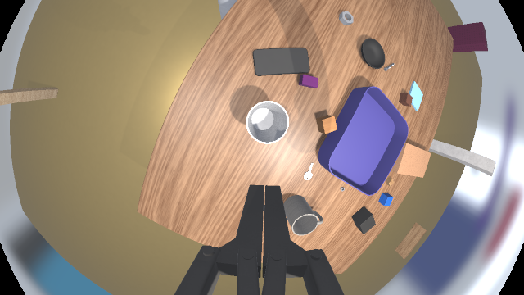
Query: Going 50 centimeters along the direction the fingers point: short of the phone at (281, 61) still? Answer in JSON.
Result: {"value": false}
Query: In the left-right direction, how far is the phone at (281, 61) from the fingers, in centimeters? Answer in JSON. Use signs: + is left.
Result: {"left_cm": -3.5}
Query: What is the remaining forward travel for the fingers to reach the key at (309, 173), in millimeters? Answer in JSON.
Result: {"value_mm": 337}
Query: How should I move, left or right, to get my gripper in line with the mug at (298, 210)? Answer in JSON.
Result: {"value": "right"}
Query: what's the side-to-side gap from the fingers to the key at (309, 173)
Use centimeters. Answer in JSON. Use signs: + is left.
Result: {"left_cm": -12.2}
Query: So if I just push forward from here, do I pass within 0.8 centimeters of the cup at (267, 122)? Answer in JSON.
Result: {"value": false}
